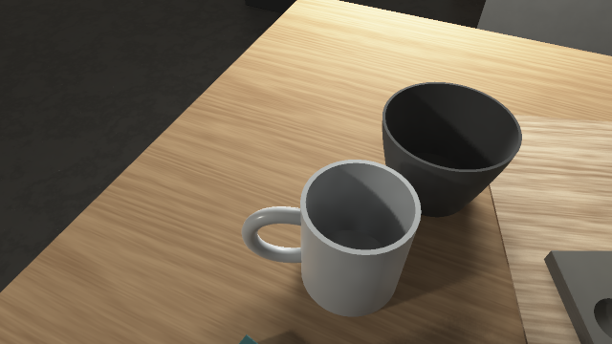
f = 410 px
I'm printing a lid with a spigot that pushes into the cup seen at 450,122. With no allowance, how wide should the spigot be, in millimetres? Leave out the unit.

91

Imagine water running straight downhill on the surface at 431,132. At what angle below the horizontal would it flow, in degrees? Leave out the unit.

76

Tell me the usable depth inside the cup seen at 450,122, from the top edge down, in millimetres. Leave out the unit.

63

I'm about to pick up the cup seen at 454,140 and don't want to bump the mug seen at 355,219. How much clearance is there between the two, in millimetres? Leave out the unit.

24

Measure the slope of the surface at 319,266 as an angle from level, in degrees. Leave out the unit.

90

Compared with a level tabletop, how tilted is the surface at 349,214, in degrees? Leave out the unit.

90

